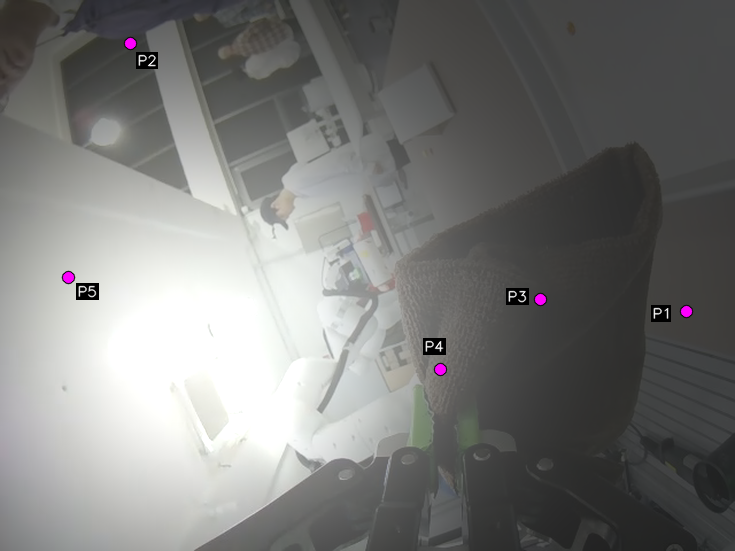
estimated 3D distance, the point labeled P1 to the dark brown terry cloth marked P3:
29.9 centimeters.
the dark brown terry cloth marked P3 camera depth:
10.5 centimeters.
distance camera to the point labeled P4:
12.0 centimeters.
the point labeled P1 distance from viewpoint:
28.9 centimeters.
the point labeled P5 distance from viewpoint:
193.4 centimeters.
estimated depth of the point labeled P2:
483.5 centimeters.
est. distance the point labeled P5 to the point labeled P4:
245.4 centimeters.
